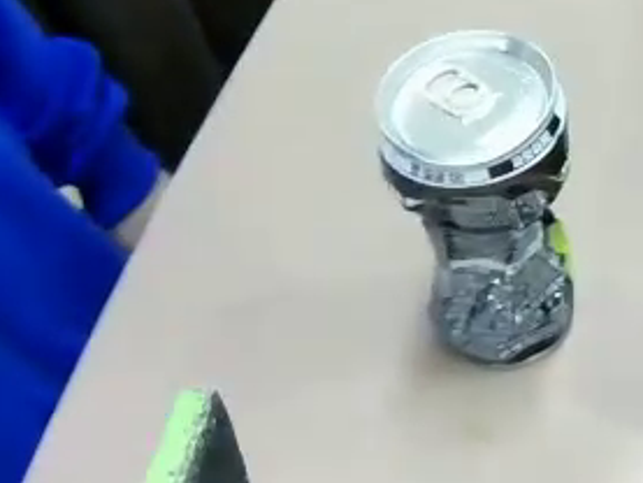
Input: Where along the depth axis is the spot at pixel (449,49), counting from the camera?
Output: 24.5cm
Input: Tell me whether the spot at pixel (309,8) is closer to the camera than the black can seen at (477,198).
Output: nope
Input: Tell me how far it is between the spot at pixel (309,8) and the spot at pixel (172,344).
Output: 22.4cm
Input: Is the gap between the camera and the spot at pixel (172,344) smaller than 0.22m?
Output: nope
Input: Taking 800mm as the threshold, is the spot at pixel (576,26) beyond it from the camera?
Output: nope
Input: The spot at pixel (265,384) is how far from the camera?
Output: 34.7cm
